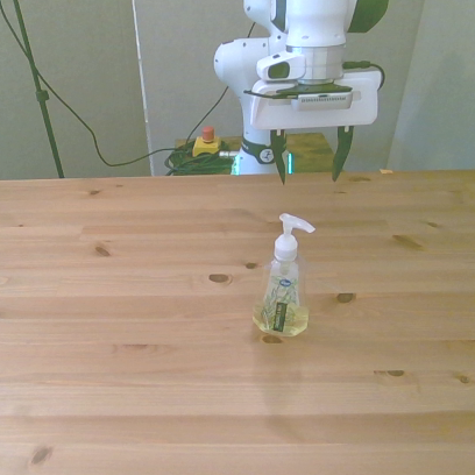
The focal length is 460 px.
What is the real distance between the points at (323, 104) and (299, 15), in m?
0.136
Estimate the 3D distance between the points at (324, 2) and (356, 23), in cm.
12.7
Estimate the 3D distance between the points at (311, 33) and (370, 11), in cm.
13.2
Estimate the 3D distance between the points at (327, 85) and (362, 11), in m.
0.132
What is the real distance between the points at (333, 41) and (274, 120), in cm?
14.0
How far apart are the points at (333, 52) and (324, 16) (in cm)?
5.1
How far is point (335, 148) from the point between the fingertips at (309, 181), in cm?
7.0
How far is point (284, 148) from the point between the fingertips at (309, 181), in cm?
7.9
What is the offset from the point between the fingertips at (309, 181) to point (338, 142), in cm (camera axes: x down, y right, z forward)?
-5.9, 3.6, -4.3
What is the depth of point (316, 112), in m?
0.706
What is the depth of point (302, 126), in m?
0.717
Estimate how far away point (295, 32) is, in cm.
65.2
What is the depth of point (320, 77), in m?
0.658
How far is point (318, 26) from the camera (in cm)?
63.1
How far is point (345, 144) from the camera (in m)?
0.736
